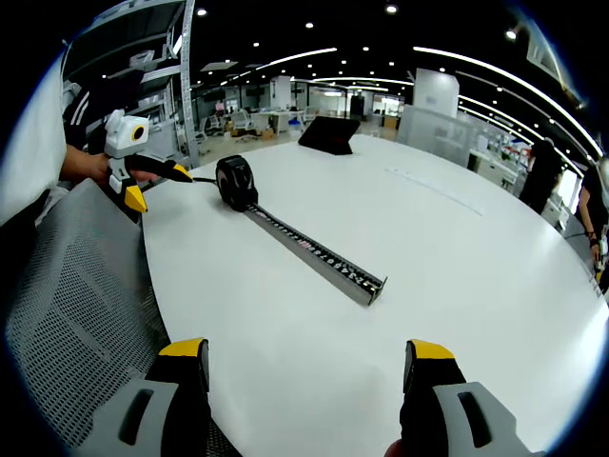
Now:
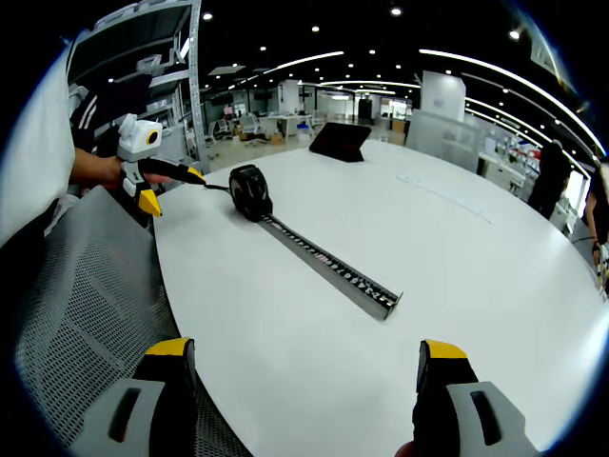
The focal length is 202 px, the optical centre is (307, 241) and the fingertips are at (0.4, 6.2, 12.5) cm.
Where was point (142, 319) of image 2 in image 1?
[130, 312]
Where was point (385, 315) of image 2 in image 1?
[369, 300]
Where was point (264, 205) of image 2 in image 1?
[249, 194]
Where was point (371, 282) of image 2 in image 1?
[354, 267]
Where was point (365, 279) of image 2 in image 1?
[349, 264]
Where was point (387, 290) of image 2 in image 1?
[371, 275]
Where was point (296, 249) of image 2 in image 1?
[280, 237]
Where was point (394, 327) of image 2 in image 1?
[379, 313]
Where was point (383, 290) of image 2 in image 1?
[367, 275]
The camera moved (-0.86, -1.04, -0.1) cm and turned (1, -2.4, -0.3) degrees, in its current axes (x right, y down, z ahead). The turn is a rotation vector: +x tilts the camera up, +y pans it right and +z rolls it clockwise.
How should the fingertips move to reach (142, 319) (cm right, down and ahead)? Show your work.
In image 1: (130, 312)
Lens distortion: too large to triangulate
Depth by eye ~ 15.5 cm
Right of the camera ~ -18.2 cm
Down from the camera ~ 8.6 cm
Offset = (right, down, depth) - fingertips = (-18.2, 8.6, 15.5) - (0.4, 6.2, 12.5) = (-18.6, 2.4, 3.0) cm
Would the fingertips close on that exact spot? no
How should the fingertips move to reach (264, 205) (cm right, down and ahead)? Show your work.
In image 1: (249, 194)
Lens distortion: small
With the camera's turn undone = (249, 194) rotated by (-1, 2.4, 0.3) degrees = (258, 198)
Parallax in y = 198 - 205 = -7 px, too small to triangulate
Depth by eye ~ 31.0 cm
Right of the camera ~ -6.8 cm
Down from the camera ~ -5.8 cm
Offset = (right, down, depth) - fingertips = (-6.8, -5.8, 31.0) - (0.4, 6.2, 12.5) = (-7.2, -12.0, 18.5) cm
Would the fingertips close on that exact spot? no
